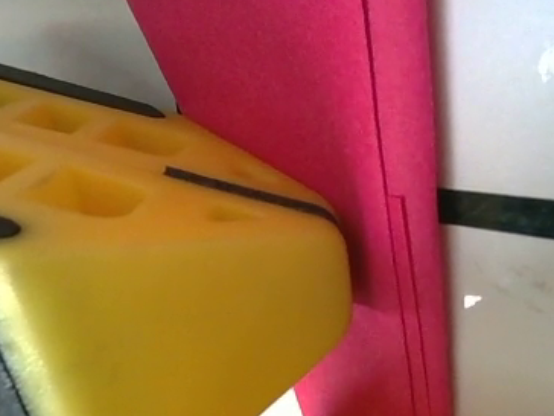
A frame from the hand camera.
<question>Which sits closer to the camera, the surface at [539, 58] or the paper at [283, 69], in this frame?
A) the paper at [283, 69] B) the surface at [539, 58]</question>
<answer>B) the surface at [539, 58]</answer>
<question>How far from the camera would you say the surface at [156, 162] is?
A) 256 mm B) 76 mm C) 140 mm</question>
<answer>B) 76 mm</answer>
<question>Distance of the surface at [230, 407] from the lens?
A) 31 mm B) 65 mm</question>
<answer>B) 65 mm</answer>
